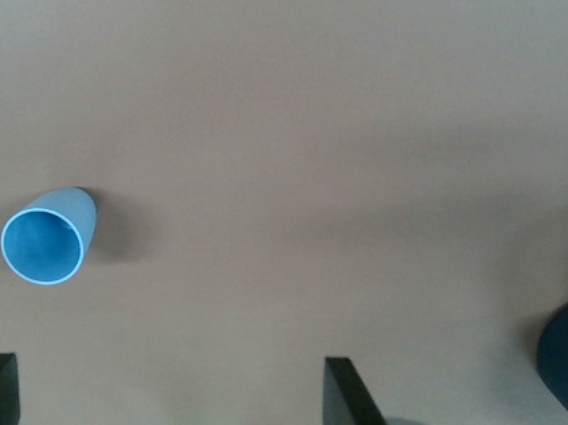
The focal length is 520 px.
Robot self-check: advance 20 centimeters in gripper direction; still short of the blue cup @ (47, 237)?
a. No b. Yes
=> b. Yes
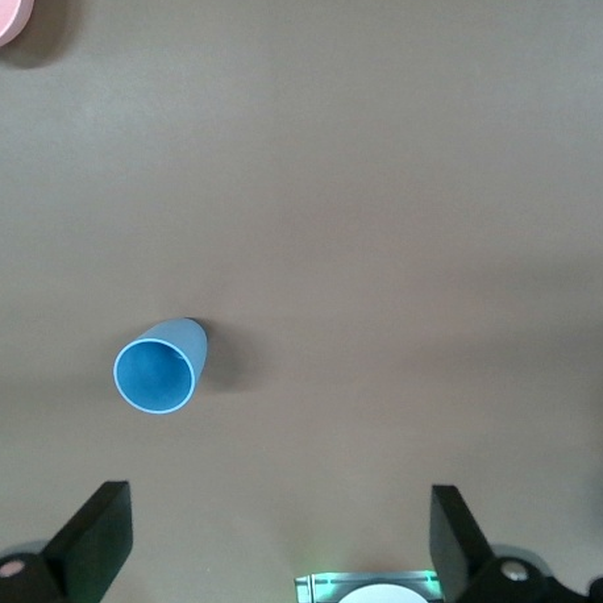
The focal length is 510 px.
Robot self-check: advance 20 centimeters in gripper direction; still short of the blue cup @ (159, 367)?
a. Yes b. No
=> a. Yes
